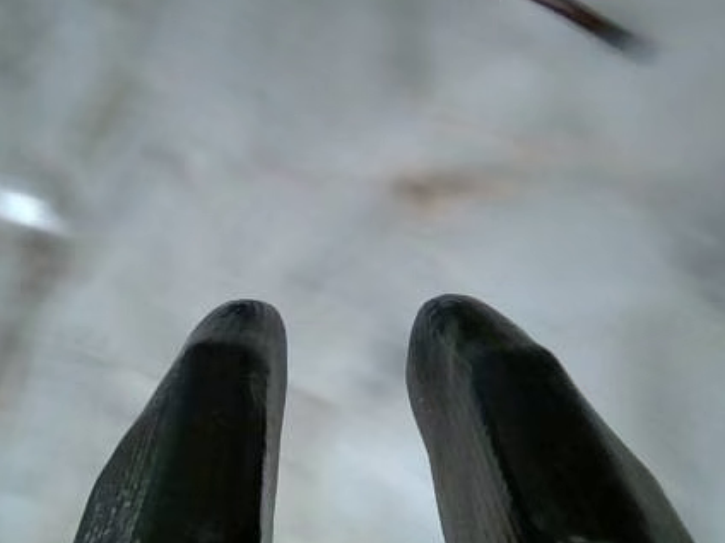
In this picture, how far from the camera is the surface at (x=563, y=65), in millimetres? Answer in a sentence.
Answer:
The surface at (x=563, y=65) is at a depth of 920 millimetres.
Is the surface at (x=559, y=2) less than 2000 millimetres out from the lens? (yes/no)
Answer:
yes
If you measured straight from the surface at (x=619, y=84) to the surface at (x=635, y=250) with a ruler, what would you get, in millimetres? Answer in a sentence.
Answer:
The distance from the surface at (x=619, y=84) to the surface at (x=635, y=250) is 208 millimetres.
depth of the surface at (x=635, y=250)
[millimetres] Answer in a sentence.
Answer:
In this image, the depth of the surface at (x=635, y=250) is roughly 804 millimetres.
